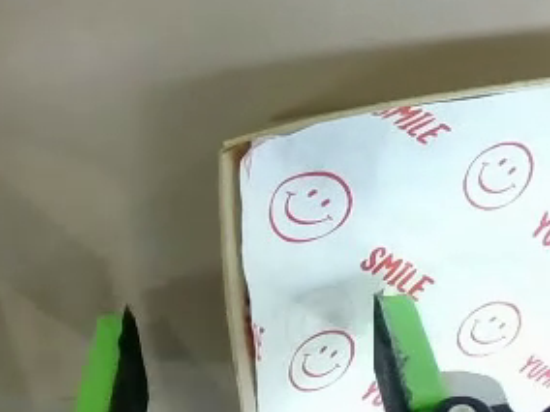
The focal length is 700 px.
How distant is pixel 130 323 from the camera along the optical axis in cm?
14.5

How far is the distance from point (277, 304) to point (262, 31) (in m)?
0.062

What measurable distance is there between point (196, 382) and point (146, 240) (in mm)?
44

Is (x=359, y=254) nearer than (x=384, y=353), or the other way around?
(x=384, y=353)

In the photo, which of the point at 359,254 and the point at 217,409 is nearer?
the point at 359,254

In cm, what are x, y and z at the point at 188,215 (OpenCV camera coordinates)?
(-2.0, 0.2, 16.0)

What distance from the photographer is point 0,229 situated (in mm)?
155

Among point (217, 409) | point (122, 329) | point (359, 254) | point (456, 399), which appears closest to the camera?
point (456, 399)

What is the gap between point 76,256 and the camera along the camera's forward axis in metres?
0.160

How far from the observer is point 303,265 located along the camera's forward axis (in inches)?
6.24

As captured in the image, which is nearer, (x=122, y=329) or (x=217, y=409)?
(x=122, y=329)

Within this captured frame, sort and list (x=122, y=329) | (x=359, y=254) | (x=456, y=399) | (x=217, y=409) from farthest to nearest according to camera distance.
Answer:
(x=217, y=409) > (x=359, y=254) > (x=122, y=329) > (x=456, y=399)

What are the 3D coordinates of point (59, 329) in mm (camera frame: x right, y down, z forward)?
(-53, 32, 168)

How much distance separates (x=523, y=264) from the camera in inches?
6.93

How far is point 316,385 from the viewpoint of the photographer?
0.576 ft

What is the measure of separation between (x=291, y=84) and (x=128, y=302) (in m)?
0.066

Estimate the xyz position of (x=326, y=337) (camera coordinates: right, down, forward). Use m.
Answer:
(0.012, 0.032, 0.170)

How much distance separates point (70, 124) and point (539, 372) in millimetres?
147

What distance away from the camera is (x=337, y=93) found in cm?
15.2

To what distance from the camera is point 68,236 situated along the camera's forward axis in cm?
15.8

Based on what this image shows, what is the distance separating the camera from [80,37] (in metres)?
0.139

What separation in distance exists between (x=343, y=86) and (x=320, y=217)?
0.029 m
